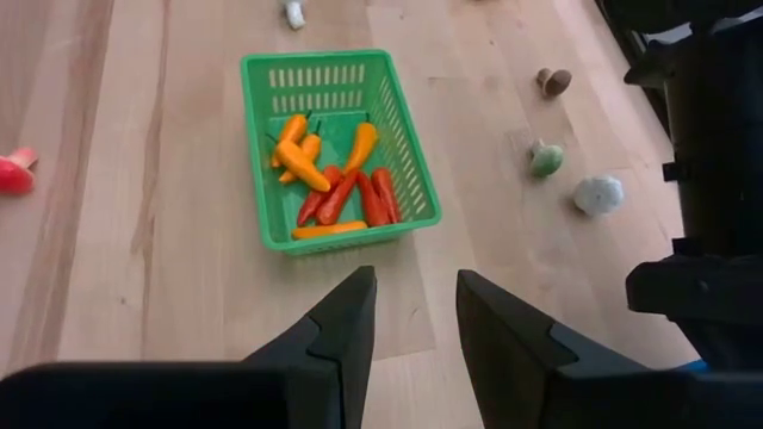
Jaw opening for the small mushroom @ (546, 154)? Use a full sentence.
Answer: Side to side, the width of the small mushroom @ (546, 154) is about 2.6 cm.
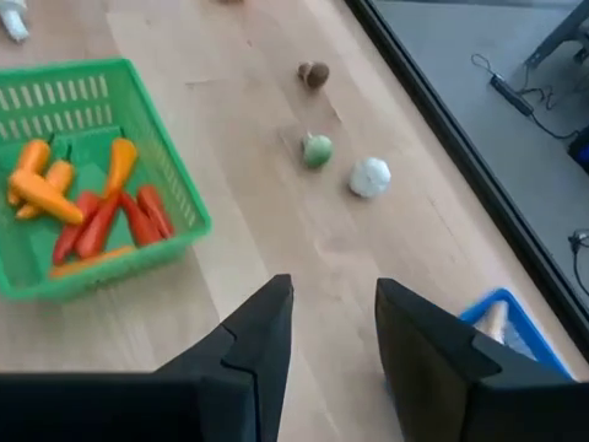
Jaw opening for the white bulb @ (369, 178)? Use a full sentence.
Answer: Side to side, the width of the white bulb @ (369, 178) is about 3.4 cm.
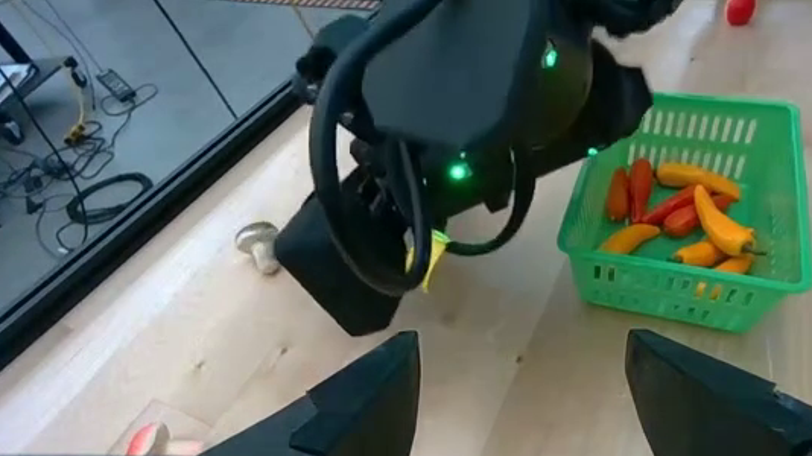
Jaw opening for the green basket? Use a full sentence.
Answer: Side to side, the width of the green basket is about 11.4 cm.
